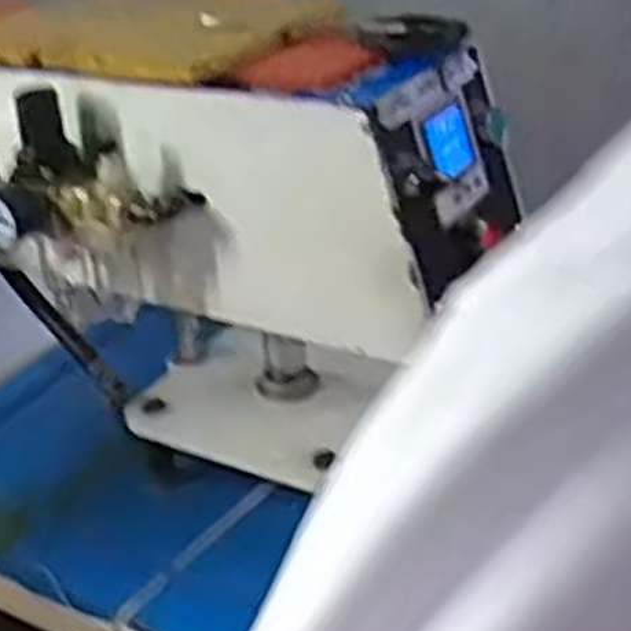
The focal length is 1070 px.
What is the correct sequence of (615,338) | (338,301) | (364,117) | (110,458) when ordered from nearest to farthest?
(615,338), (364,117), (338,301), (110,458)

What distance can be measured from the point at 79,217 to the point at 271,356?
0.204 meters

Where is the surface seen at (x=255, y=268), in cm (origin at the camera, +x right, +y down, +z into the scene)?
(-4.0, -3.1, 70.5)

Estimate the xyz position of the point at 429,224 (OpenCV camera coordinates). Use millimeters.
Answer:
(68, -54, 642)

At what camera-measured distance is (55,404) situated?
0.932 m

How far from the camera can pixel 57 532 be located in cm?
82.6

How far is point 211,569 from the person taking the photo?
31.57 inches

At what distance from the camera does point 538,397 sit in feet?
0.760

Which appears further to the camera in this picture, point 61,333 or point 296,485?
point 61,333

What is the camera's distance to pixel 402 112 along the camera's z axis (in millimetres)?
631

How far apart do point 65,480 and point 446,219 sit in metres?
0.394

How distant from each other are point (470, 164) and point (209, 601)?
0.361 m

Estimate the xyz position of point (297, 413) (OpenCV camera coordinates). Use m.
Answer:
(-0.014, 0.071, 0.805)

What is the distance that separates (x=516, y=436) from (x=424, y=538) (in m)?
0.032

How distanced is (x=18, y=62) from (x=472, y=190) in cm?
31.8

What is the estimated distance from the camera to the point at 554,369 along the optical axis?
22.9 centimetres

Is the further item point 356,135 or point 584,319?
point 356,135

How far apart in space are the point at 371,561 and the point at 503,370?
0.054 meters

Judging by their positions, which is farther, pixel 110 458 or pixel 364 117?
pixel 110 458

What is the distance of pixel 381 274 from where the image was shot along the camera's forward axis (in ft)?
2.172

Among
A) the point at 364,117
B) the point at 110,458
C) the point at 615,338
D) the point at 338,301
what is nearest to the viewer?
the point at 615,338

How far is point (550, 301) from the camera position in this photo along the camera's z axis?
0.752 ft

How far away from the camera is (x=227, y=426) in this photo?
2.586ft
